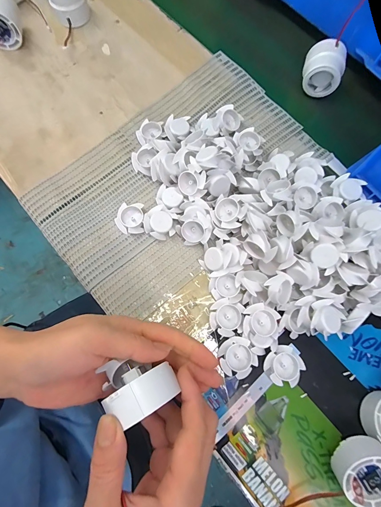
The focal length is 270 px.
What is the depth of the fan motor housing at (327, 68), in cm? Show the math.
Endpoints: (331, 38), (316, 98)
True span ≈ 8.8 cm
Span in pixels = √((331 - 316)² + (98 - 38)²) = 62 px
Depth = focal length × true span / span in pixels = 270 × 8.8 / 62 = 38.3 cm
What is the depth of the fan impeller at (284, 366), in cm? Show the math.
Endpoints: (291, 344), (291, 387)
True span ≈ 4.7 cm
Span in pixels = 387 - 344 = 43 px
Depth = focal length × true span / span in pixels = 270 × 4.7 / 43 = 29.5 cm
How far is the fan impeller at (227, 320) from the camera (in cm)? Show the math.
Endpoints: (227, 298), (227, 337)
True span ≈ 4.4 cm
Span in pixels = 337 - 298 = 39 px
Depth = focal length × true span / span in pixels = 270 × 4.4 / 39 = 30.5 cm
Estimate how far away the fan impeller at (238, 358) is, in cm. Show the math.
Endpoints: (226, 339), (246, 377)
True span ≈ 4.6 cm
Span in pixels = √((246 - 226)² + (377 - 339)²) = 43 px
Depth = focal length × true span / span in pixels = 270 × 4.6 / 43 = 28.9 cm
